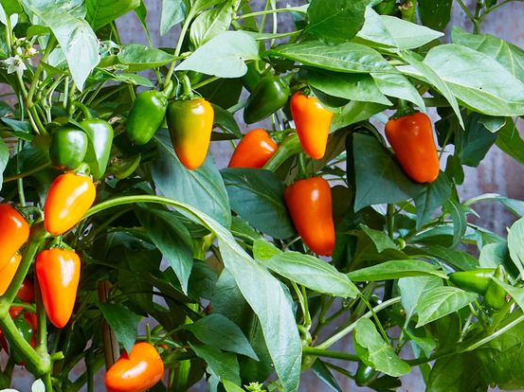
Given point <341, 220> and point <341, 66>, return the one farther from the camera.
=> point <341, 220>
camera to the green pepper at <98, 146> distance pls
Answer in meters.
=> 0.940
the depth at the green leaf at <334, 57> in meters?
=> 0.968
what depth is point <511, 367> at
Answer in meters.
=> 1.056
